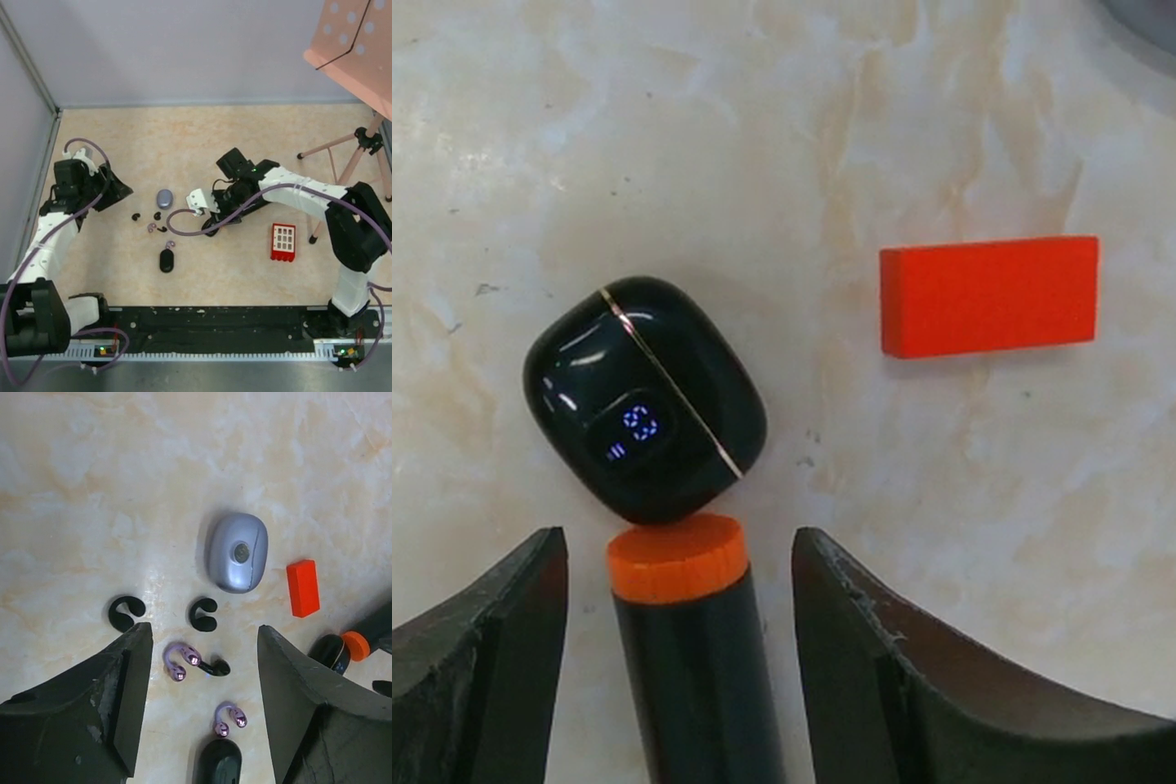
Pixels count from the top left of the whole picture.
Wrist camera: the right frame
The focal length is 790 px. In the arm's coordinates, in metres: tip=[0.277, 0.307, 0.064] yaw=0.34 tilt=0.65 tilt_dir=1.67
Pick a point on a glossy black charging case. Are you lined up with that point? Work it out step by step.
Glossy black charging case: at (642, 426)
Where the gripper would land if lowered straight down: (659, 505)
Offset right in the image ≈ -0.004 m
Offset up in the image ≈ 0.018 m
Image right, in the arm's axes = (cos(yaw), sin(yaw)) = (cos(0.34), sin(0.34)) = (0.943, 0.333)
Image up, in the arm's axes = (-sin(yaw), cos(yaw)) = (-0.333, 0.943)
Move = offset right × image right + offset up × image up = -0.004 × (0.943, 0.333) + 0.018 × (-0.333, 0.943) = (-0.010, 0.016) m
Target = tip + move = (0.277, 0.307) + (-0.010, 0.016) = (0.267, 0.323) m
Distance to move = √((-0.010)² + 0.016²) = 0.019 m
Lined up (within 0.02 m)? 0.019 < 0.02, so yes
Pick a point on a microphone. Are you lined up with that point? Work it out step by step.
Microphone: at (706, 729)
Where the gripper would land if lowered straight down: (659, 505)
Offset right in the image ≈ 0.009 m
Offset up in the image ≈ -0.052 m
Image right, in the arm's axes = (cos(yaw), sin(yaw)) = (cos(0.34), sin(0.34)) = (0.943, 0.333)
Image up, in the arm's axes = (-sin(yaw), cos(yaw)) = (-0.333, 0.943)
Move = offset right × image right + offset up × image up = 0.009 × (0.943, 0.333) + (-0.052) × (-0.333, 0.943) = (0.026, -0.046) m
Target = tip + move = (0.277, 0.307) + (0.026, -0.046) = (0.303, 0.261) m
Distance to move = √(0.026² + (-0.046)²) = 0.053 m
Lined up (within 0.02 m)? 0.053 ≥ 0.02, so no
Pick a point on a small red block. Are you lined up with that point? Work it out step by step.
Small red block: at (987, 295)
Where the gripper would land if lowered straight down: (659, 505)
Offset right in the image ≈ 0.079 m
Offset up in the image ≈ 0.045 m
Image right, in the arm's axes = (cos(yaw), sin(yaw)) = (cos(0.34), sin(0.34)) = (0.943, 0.333)
Image up, in the arm's axes = (-sin(yaw), cos(yaw)) = (-0.333, 0.943)
Move = offset right × image right + offset up × image up = 0.079 × (0.943, 0.333) + 0.045 × (-0.333, 0.943) = (0.060, 0.069) m
Target = tip + move = (0.277, 0.307) + (0.060, 0.069) = (0.337, 0.376) m
Distance to move = √(0.060² + 0.069²) = 0.091 m
Lined up (within 0.02 m)? 0.091 ≥ 0.02, so no
